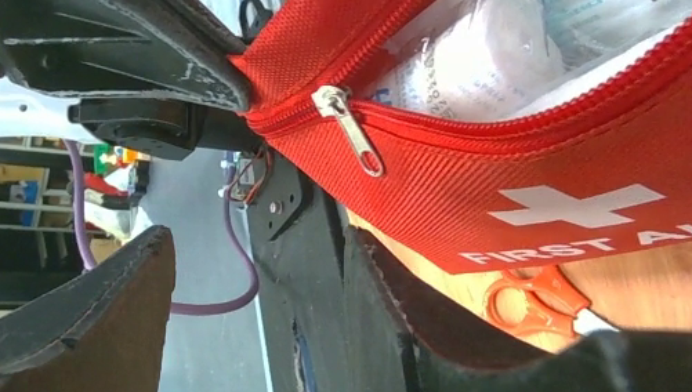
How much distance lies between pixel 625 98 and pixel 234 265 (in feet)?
1.49

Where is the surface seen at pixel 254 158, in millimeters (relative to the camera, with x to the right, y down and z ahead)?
(-78, -32, 493)

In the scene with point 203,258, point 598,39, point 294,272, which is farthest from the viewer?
point 203,258

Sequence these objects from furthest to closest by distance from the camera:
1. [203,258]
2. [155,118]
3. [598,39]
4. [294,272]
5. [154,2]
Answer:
1. [203,258]
2. [294,272]
3. [155,118]
4. [154,2]
5. [598,39]

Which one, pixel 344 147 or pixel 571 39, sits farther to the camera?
pixel 344 147

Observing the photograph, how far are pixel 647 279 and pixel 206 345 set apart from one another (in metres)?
0.46

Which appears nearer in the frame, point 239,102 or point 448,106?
point 448,106

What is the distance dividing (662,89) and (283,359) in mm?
367

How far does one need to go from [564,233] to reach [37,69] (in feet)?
0.57

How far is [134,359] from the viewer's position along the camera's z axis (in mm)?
108

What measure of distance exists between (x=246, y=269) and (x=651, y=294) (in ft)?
1.16

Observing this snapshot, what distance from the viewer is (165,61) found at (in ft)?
0.58

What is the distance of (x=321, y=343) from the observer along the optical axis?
15.45 inches

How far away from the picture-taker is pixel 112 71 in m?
0.19

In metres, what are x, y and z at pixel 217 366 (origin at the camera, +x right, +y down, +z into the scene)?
(-0.122, 0.161, 0.556)

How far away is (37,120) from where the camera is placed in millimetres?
391

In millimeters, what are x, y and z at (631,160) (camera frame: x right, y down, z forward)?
(60, -8, 133)

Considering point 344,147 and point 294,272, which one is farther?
point 294,272

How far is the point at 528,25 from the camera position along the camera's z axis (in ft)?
0.48

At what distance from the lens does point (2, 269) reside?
4.63m

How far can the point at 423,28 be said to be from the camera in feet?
0.52

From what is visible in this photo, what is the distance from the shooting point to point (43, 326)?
8.1 centimetres
